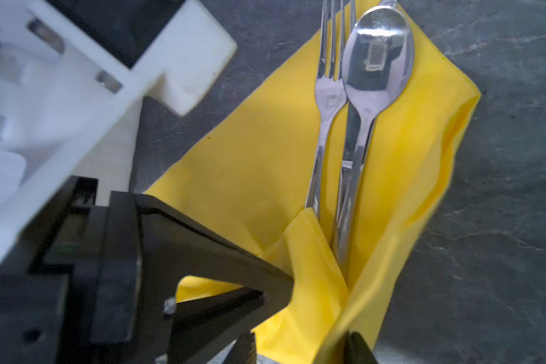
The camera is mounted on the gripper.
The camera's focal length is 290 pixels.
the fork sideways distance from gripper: 1.9 centimeters to the right
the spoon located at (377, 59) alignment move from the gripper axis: 4.2 centimeters to the right / 7.5 centimeters up
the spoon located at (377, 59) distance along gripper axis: 9.6 centimeters
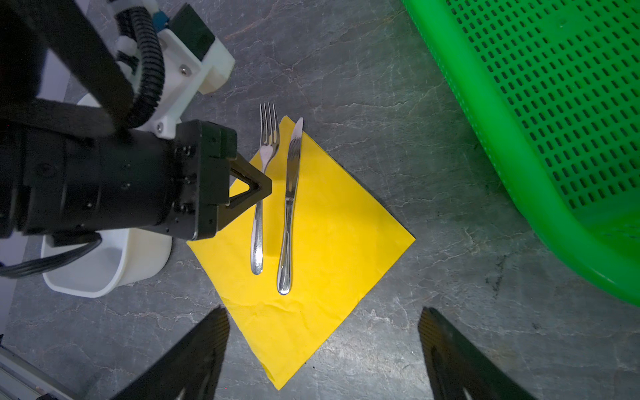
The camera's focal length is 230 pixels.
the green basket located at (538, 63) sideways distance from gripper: 19.3 centimeters to the right
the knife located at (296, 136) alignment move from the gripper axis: 2.8 centimeters to the left / 2.3 centimeters up
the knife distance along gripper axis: 20.5 centimeters
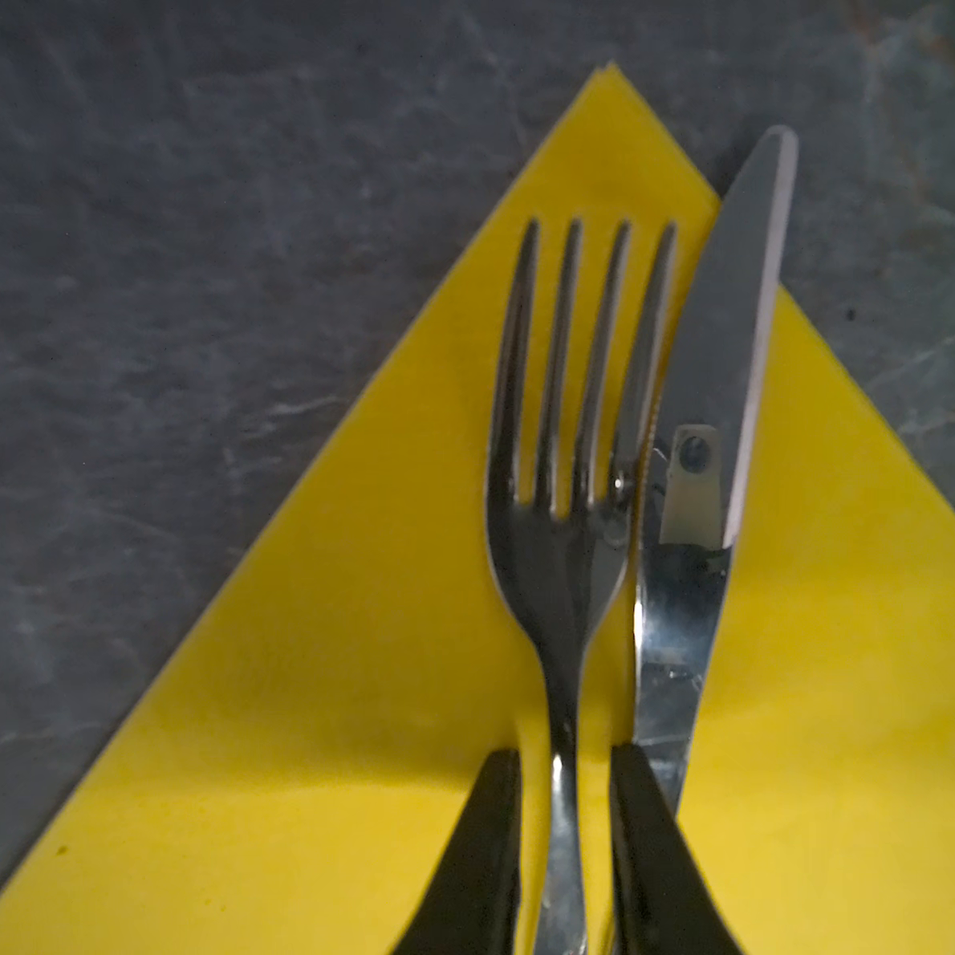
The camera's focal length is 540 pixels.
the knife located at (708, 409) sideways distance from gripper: 2.4 centimeters to the right
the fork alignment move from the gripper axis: 0.2 centimeters to the right / 4.0 centimeters up
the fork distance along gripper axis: 0.7 centimeters
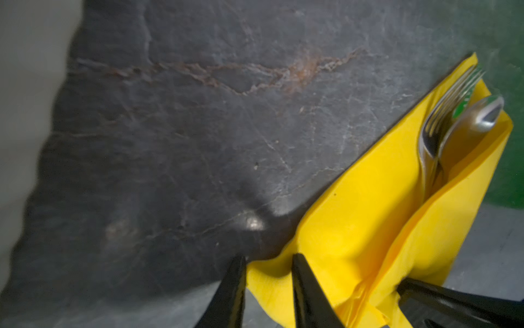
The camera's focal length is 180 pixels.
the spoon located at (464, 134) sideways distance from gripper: 13.1 centimeters to the right
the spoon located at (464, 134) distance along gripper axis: 5.1 centimeters
